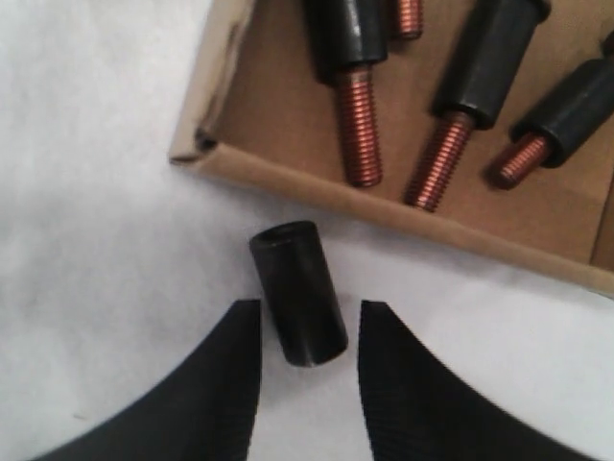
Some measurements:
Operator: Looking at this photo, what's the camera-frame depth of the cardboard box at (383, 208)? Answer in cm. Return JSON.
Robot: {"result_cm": 8.7}
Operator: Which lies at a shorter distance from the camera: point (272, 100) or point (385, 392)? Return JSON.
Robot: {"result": "point (385, 392)"}
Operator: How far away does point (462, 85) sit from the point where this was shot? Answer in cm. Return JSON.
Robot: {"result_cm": 13.1}
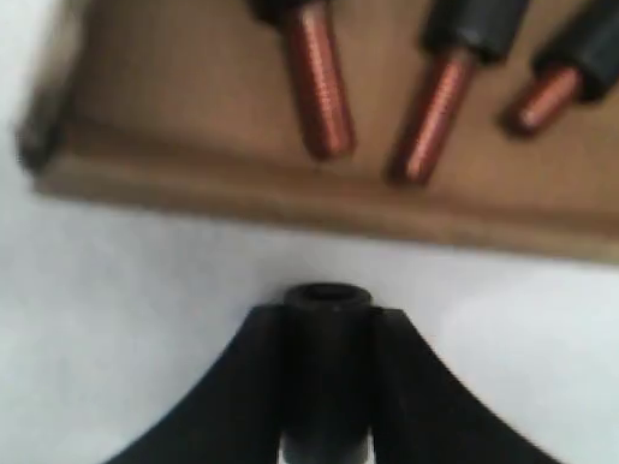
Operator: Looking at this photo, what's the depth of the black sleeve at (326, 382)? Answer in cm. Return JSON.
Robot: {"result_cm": 10.7}
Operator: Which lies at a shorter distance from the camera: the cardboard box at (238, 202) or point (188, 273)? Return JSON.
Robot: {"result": "cardboard box at (238, 202)"}
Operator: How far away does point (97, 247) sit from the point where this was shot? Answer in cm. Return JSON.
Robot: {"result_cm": 11.3}
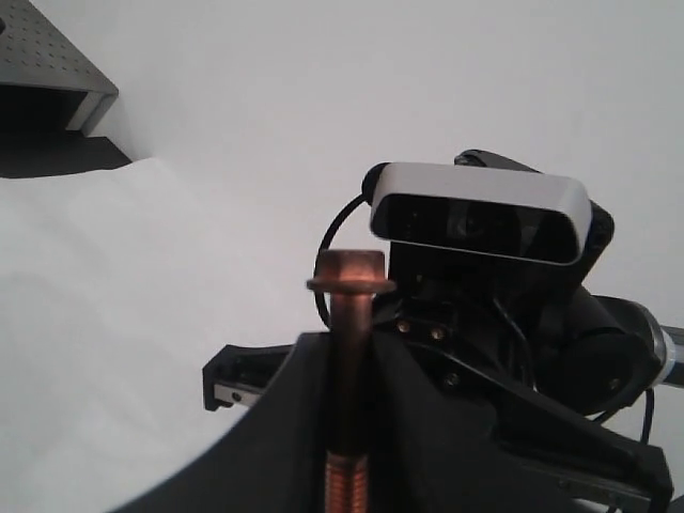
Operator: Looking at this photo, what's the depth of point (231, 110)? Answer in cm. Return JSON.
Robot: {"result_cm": 73.5}
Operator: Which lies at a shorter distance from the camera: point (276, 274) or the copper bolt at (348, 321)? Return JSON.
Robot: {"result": "copper bolt at (348, 321)"}
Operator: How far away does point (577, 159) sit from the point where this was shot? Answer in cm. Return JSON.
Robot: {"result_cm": 65.5}
